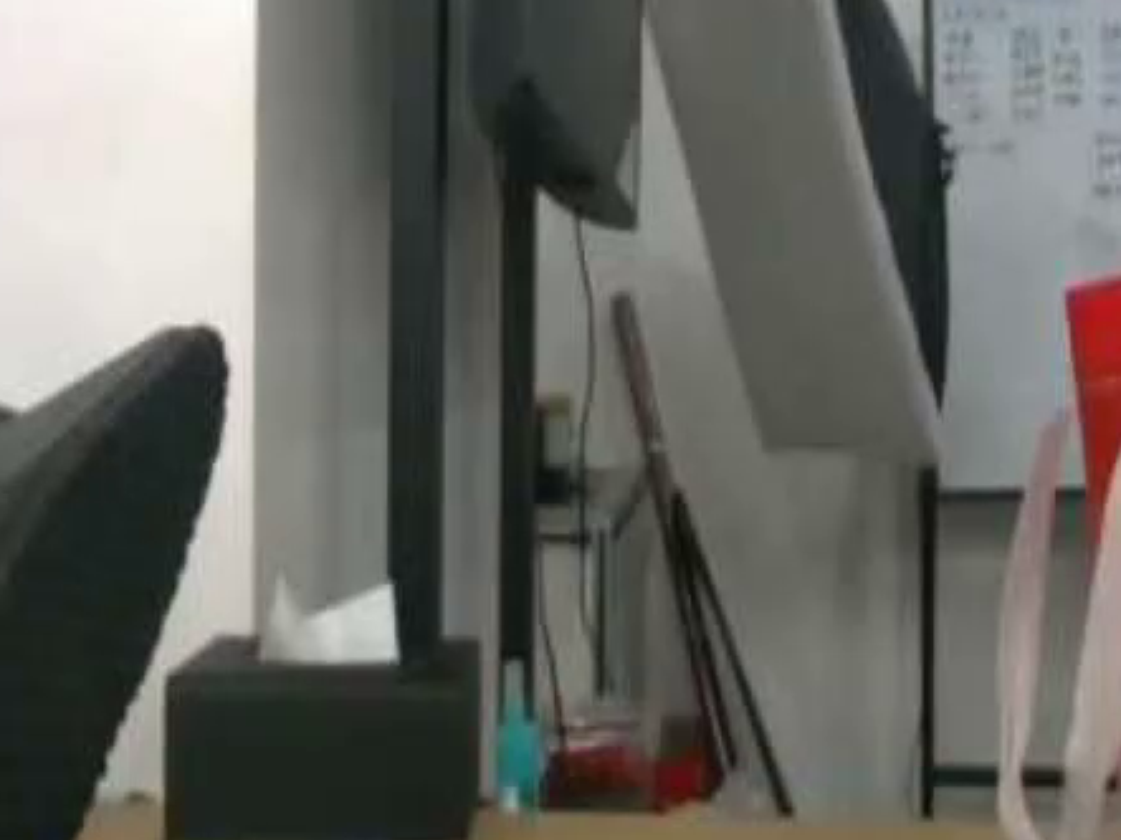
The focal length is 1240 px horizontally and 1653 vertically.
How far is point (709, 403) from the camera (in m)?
3.298
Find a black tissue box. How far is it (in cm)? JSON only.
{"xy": [297, 762], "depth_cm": 81.7}
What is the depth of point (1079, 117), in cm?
270.3
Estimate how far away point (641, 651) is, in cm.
319.3
